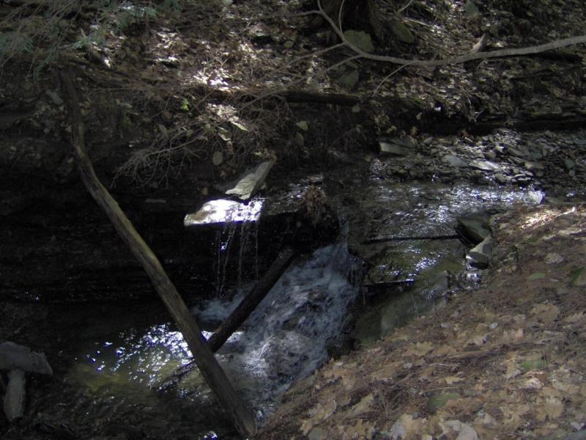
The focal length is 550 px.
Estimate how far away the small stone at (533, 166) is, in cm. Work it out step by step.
Edges: (524, 165), (544, 167)
Physical size ≈ 24.1 cm
Size in pixels = √((544 − 524)² + (167 − 165)²) = 20 px
Distance = focal length × physical size / size in pixels = 550 × 24.1 / 20 = 662.8 cm
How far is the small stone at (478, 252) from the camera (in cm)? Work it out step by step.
Edges: (485, 237), (485, 268)
Physical size ≈ 27.6 cm
Size in pixels = 268 − 237 = 31 px
Distance = focal length × physical size / size in pixels = 550 × 27.6 / 31 = 489.7 cm
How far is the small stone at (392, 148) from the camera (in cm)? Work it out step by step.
Edges: (379, 144), (409, 150)
Physical size ≈ 37.7 cm
Size in pixels = √((409 − 379)² + (150 − 144)²) = 31 px
Distance = focal length × physical size / size in pixels = 550 × 37.7 / 31 = 668.9 cm
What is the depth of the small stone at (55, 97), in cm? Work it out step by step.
Edges: (48, 89), (61, 106)
Physical size ≈ 23.1 cm
Size in pixels = √((61 − 48)² + (106 − 89)²) = 21 px
Distance = focal length × physical size / size in pixels = 550 × 23.1 / 21 = 605.0 cm
